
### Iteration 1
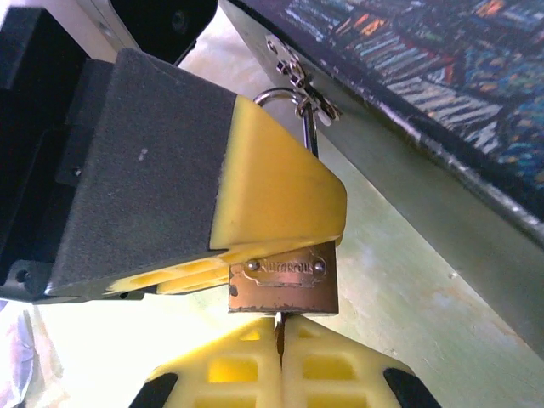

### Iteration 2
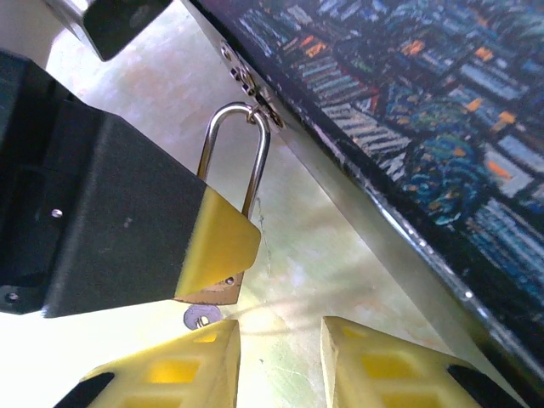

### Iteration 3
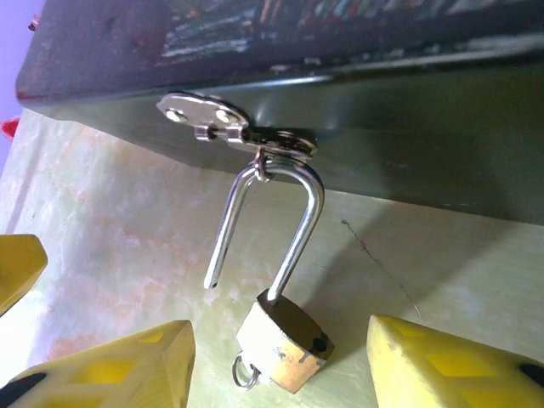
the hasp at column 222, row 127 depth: 70 millimetres
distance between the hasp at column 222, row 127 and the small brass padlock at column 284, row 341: 71 millimetres
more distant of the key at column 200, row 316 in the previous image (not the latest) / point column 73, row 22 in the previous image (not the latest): the key at column 200, row 316 in the previous image (not the latest)
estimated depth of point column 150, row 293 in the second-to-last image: 97 millimetres
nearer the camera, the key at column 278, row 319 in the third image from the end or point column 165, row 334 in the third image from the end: the key at column 278, row 319 in the third image from the end
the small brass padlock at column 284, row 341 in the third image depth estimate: 105 millimetres
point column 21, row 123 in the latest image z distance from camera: 469 millimetres
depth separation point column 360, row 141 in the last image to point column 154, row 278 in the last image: 127 millimetres
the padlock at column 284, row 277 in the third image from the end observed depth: 84 millimetres
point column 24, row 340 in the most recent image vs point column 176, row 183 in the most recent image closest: point column 176, row 183 in the most recent image
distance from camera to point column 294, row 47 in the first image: 91 millimetres
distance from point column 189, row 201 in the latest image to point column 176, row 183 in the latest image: 19 millimetres
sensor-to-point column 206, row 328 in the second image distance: 85 millimetres
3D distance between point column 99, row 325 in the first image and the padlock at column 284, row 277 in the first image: 175 millimetres
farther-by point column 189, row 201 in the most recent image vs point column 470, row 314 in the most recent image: 92 millimetres
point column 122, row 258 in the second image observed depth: 93 millimetres
